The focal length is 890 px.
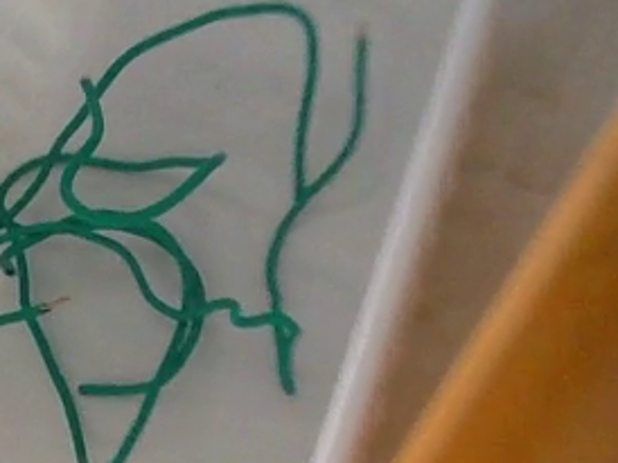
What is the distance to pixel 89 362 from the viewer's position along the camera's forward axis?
25.6 cm

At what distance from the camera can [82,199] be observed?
0.903ft

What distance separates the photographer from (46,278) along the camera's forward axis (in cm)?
26.9

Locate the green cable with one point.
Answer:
(100,231)

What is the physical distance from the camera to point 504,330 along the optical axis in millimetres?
161

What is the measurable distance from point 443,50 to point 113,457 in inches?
5.74

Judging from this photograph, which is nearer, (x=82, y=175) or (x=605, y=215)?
(x=605, y=215)

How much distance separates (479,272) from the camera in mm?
234

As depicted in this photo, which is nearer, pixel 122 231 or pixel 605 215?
pixel 605 215

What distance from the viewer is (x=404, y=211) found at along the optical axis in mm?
176

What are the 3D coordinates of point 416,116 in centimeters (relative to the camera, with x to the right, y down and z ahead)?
(2.9, -3.1, 25.2)

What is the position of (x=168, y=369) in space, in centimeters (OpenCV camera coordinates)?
(-4.0, 3.9, 24.6)

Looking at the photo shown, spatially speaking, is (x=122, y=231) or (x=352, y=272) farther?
(x=122, y=231)

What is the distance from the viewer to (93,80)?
0.29 m

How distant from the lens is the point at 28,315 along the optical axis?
26.3 cm

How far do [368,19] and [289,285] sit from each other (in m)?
0.08

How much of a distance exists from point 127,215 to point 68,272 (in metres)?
0.03

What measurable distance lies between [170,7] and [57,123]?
52mm
